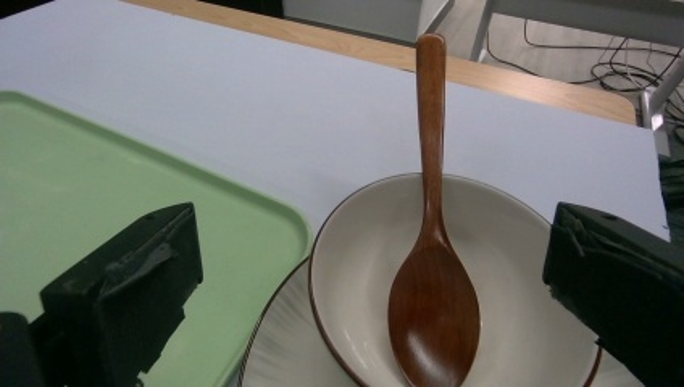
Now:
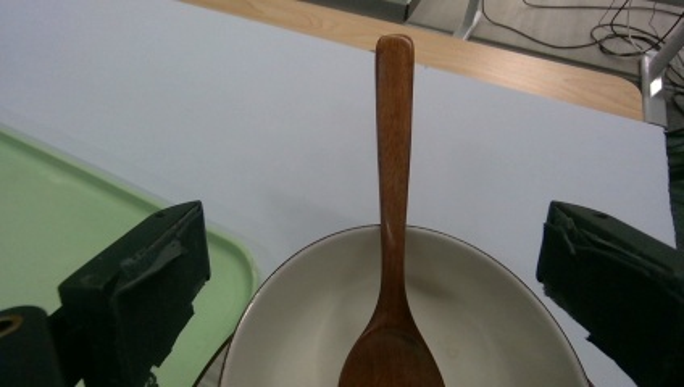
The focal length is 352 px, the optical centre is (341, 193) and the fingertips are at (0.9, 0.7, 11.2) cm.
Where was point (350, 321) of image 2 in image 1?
[393, 260]
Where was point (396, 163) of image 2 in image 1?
[433, 126]
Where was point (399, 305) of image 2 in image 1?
[438, 232]
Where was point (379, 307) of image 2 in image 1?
[422, 234]
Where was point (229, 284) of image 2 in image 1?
[285, 242]
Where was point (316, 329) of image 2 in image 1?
[366, 266]
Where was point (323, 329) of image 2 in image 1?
[371, 266]
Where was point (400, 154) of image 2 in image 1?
[436, 119]
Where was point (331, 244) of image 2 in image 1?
[378, 189]
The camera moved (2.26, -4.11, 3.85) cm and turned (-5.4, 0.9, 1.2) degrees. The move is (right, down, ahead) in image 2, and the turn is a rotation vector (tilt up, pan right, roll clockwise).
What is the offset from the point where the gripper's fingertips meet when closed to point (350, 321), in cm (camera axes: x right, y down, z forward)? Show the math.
Match in image 1: (393, 260)
Lens distortion: small
Corrected for the turn = (393, 260) rotated by (5.4, -0.9, -1.2) degrees = (388, 225)
Shift in y = 225 − 321 = -96 px
Pixels from centre = 225 − 193 = 32 px
Depth = (focal length × move down − pixels from centre × move ahead) ÷ shift = (352 × (-4.11) − 32 × 3.85) ÷ (-96) = (-1446.72 − 123.2) ÷ (-96) = -1569.92 ÷ (-96) = 16.4 cm
Right of the camera = (x − centre x) × depth ÷ focal length = (350 − 341) × 16.4 ÷ 352 = 0.4 cm
Down from the camera = (y − centre y) × depth ÷ focal length = (321 − 193) × 16.4 ÷ 352 = 6.0 cm
From the fingertips = (right, down, depth) − fingertips = (0.4, 6.0, 16.4) − (0.9, 0.7, 11.2) = (-0.5, 5.3, 5.2) cm
If I closed now, would that point be between the fingertips? no
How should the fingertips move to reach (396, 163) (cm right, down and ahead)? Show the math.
Match in image 1: (433, 126)
Lens distortion: small
Corrected for the turn = (433, 126) rotated by (5.4, -0.9, -1.2) degrees = (427, 89)
Shift in y = 89 − 163 = -74 px
Pixels from centre = 89 − 193 = -104 px
Depth = (focal length × move down − pixels from centre × move ahead) ÷ shift = (352 × (-4.11) − (-104) × 3.85) ÷ (-74) = (-1446.72 − (-400.4)) ÷ (-74) = -1046.32 ÷ (-74) = 14.1 cm
Right of the camera = (x − centre x) × depth ÷ focal length = (396 − 341) × 14.1 ÷ 352 = 2.2 cm
Down from the camera = (y − centre y) × depth ÷ focal length = (163 − 193) × 14.1 ÷ 352 = -1.2 cm
From the fingertips = (right, down, depth) − fingertips = (2.2, -1.2, 14.1) − (0.9, 0.7, 11.2) = (1.3, -1.9, 2.9) cm
If I closed now, would that point be between the fingertips? no
